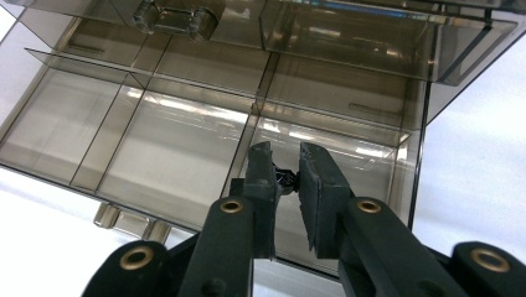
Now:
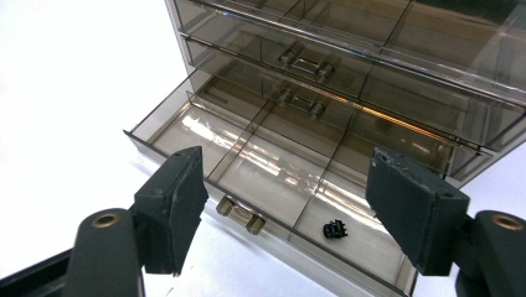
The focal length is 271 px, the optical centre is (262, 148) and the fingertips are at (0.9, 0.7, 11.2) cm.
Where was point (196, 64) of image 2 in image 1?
[21, 1]
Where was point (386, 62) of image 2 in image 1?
out of view
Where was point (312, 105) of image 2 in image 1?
[192, 18]
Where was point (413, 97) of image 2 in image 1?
out of view
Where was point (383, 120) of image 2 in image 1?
[312, 15]
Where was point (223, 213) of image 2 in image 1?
[106, 225]
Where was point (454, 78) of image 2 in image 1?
out of view
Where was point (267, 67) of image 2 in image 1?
out of view
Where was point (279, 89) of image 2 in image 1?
[137, 4]
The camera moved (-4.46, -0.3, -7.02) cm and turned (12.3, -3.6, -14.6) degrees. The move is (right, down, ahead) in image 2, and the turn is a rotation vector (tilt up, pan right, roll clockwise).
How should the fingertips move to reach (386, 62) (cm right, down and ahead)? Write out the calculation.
Match in image 1: out of view, so can't triangulate
Estimated depth ≈ 13.9 cm
Right of the camera = (x − centre x) × depth ÷ focal length = (386 − 262) × 13.9 ÷ 271 = 6.4 cm
Down from the camera = (y − centre y) × depth ÷ focal length = (62 − 148) × 13.9 ÷ 271 = -4.4 cm
Offset = (right, down, depth) − fingertips = (6.4, -4.4, 13.9) − (0.9, 0.7, 11.2) = (5.5, -5.1, 2.7) cm
Between the fingers? no
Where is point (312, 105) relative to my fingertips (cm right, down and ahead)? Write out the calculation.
Match in image 1: (192, 18)
Lens distortion: small
With the camera's turn undone = (192, 18) rotated by (-12.3, 3.6, 14.6) degrees = (239, 74)
Disparity in x = 239 − 312 = -73 px
Pixels from centre = 239 − 262 = -23 px
Depth = (focal length × move right − pixels from centre × move ahead) ÷ disparity = (271 × (-4.46) − (-23) × (-7.02)) ÷ (-73) = (-1208.66 − 161.46) ÷ (-73) = -1370.12 ÷ (-73) = 18.8 cm
Right of the camera = (x − centre x) × depth ÷ focal length = (312 − 262) × 18.8 ÷ 271 = 3.5 cm
Down from the camera = (y − centre y) × depth ÷ focal length = (105 − 148) × 18.8 ÷ 271 = -3.0 cm
Offset = (right, down, depth) − fingertips = (3.5, -3.0, 18.8) − (0.9, 0.7, 11.2) = (2.6, -3.7, 7.6) cm
Between the fingers? no
